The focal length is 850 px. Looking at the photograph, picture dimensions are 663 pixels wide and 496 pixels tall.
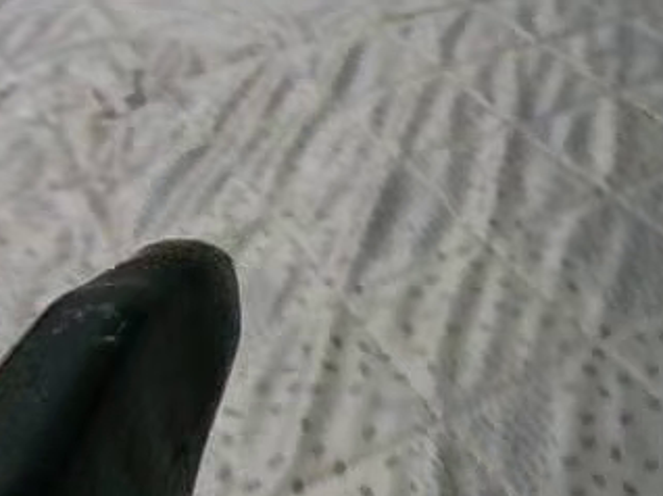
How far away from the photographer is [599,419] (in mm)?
391

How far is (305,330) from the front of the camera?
45.4cm

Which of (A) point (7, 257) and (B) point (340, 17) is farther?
(B) point (340, 17)

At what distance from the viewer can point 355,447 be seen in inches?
15.56

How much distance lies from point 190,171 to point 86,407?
512 millimetres

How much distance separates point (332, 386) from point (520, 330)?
0.10m

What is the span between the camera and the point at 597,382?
408 millimetres

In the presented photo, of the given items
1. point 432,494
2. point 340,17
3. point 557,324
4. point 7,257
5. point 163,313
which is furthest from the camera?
point 340,17

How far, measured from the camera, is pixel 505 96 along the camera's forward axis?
0.61 metres

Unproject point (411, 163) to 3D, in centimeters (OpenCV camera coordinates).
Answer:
(5.3, -5.6, 55.8)

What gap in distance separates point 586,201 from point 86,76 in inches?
15.56

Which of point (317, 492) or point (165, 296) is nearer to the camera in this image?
point (165, 296)

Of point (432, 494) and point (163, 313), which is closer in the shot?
point (163, 313)

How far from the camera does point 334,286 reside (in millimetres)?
477

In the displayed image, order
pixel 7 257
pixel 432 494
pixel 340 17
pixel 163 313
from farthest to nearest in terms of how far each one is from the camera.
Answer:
pixel 340 17, pixel 7 257, pixel 432 494, pixel 163 313

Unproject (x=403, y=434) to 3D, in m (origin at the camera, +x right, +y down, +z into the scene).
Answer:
(0.034, 0.087, 0.398)

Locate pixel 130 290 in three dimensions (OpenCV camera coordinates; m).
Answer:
(-0.018, 0.004, 0.083)

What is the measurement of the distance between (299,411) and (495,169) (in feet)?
0.72

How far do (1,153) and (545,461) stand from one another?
42.4 centimetres

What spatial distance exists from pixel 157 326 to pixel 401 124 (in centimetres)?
52.5

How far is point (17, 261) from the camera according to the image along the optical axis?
20.43 inches

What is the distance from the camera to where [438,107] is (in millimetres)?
606

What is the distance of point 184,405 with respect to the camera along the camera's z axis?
0.09 m
